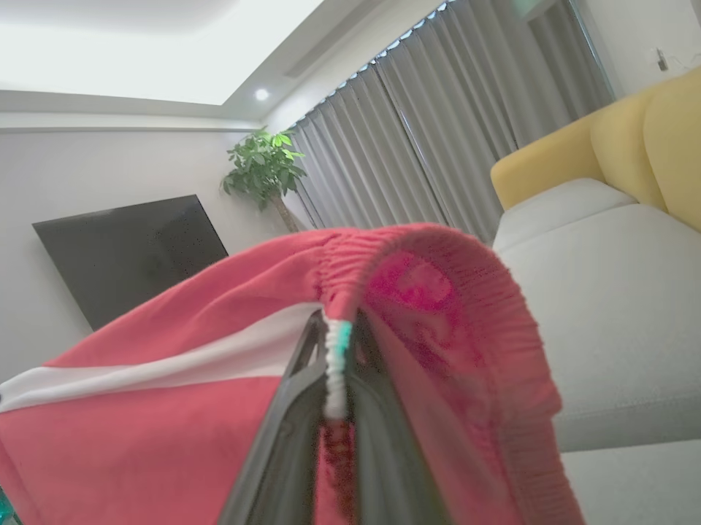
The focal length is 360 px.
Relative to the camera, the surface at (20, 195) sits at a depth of two hundred two centimetres.
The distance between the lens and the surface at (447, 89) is three hundred forty-six centimetres.
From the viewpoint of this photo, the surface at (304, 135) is four hundred fourteen centimetres away.
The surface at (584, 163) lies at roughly two hundred thirty-five centimetres from the camera.
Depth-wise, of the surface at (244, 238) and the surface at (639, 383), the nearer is the surface at (639, 383).
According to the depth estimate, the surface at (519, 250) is one hundred thirty-three centimetres from the camera.
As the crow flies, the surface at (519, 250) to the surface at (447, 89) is two hundred sixty-five centimetres.
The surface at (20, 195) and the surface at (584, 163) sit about three hundred forty-five centimetres from each other.
